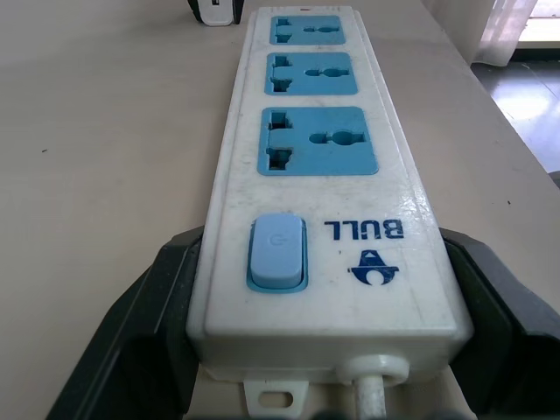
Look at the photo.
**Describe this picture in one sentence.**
A white power strip with blue sockets and a blue switch lies on a pale surface between two dark gripper jaws.

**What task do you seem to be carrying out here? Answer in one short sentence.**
I seem to be grasping a power strip, probably to pick it up or move it.

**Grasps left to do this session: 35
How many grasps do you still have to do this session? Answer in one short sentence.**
I have 35 grasps left to do.

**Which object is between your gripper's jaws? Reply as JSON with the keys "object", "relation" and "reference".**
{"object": "power strip", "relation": "between", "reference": "gripper jaws"}

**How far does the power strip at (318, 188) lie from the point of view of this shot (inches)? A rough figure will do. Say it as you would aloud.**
four inches

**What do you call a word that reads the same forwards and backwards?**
A palindrome

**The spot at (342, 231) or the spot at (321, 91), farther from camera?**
the spot at (321, 91)

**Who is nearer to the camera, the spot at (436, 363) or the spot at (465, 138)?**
the spot at (436, 363)

